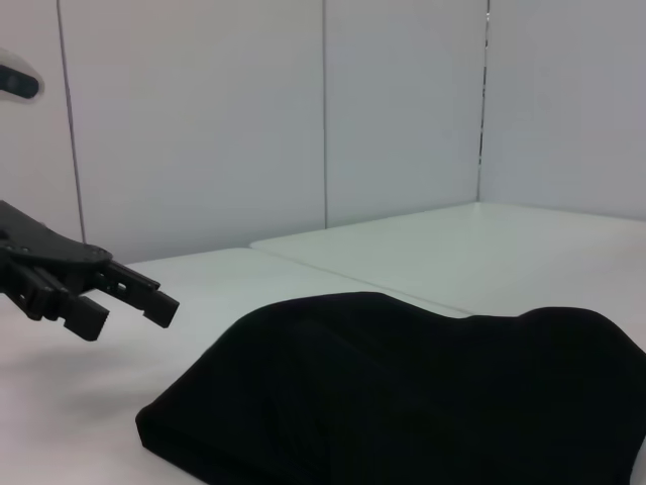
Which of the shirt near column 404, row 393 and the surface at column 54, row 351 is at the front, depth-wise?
The shirt near column 404, row 393.
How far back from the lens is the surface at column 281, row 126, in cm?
98.0cm.
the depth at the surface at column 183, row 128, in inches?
35.0in.
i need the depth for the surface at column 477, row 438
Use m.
0.363m.
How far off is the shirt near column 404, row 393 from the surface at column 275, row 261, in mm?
449mm.
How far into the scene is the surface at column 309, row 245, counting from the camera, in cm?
93.1cm.
